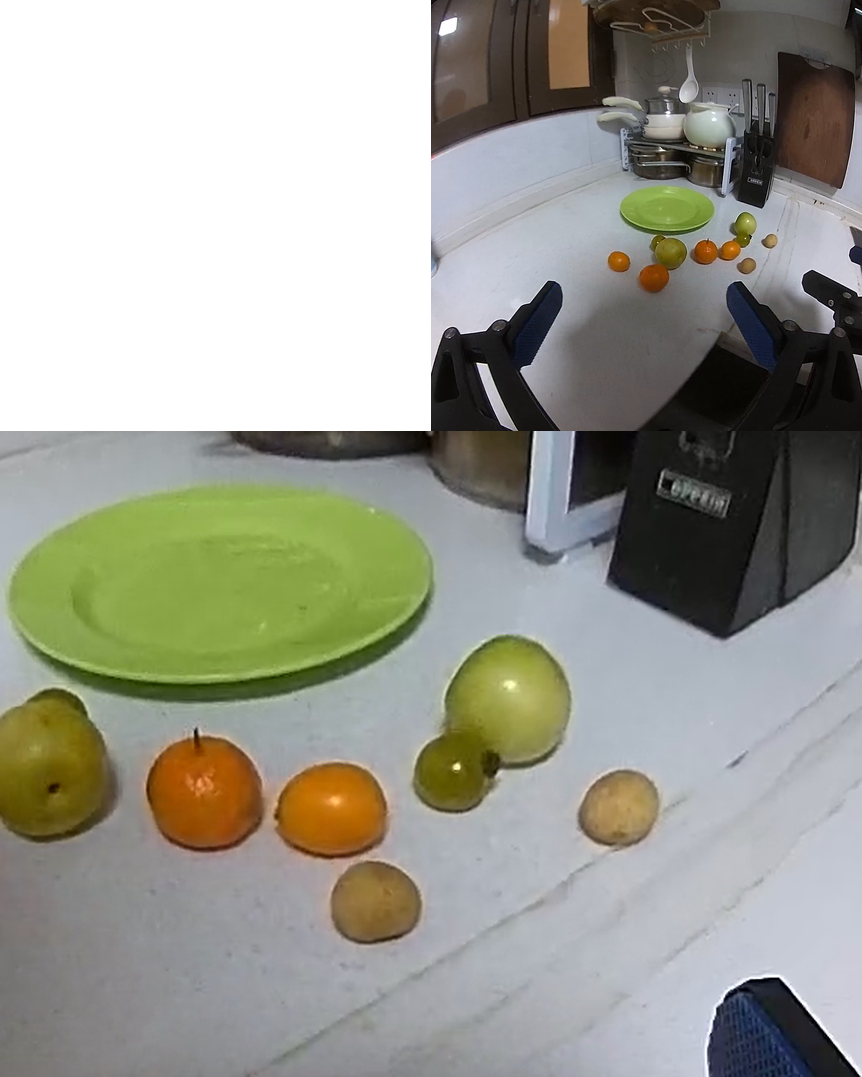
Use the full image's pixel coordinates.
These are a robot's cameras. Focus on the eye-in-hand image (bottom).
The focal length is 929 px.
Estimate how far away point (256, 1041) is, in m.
0.262
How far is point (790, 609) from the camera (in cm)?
48.1
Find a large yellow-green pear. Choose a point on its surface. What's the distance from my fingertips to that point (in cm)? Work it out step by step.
Where the fingertips would meet: pixel (338, 961), depth ≈ 12.9 cm
Large yellow-green pear: pixel (42, 767), depth ≈ 31.4 cm
Forward = object depth − fingertip depth = 31.4 − 12.9 = 18.5 cm
Right of the fingertips ≈ -10.2 cm
Down from the fingertips ≈ -1.5 cm
Distance = √(forward² + right² + down²) = √(18.5² + (-10.2)² + (-1.5)²) = 21.2 cm
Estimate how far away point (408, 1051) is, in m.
0.258
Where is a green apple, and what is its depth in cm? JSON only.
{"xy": [509, 699], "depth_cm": 34.6}
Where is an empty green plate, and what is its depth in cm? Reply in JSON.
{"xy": [223, 587], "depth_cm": 49.1}
